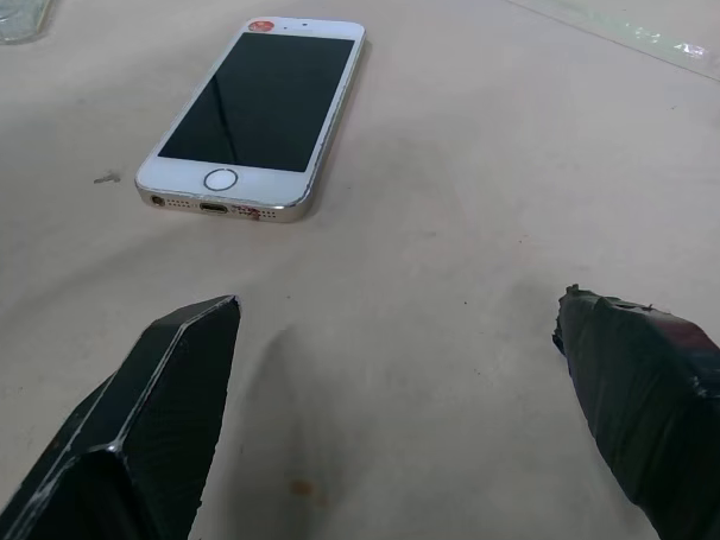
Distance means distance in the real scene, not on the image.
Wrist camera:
point <561, 42> → point <335, 211> length	14 cm
depth offset point <561, 42> relative to point <335, 211>	6 cm
depth reading for point <346, 484>	9 cm
true distance point <403, 457> to point <564, 463>	3 cm
point <564, 463> depth from viewpoint	9 cm
point <403, 457> depth	9 cm
depth at point <182, 146>	15 cm
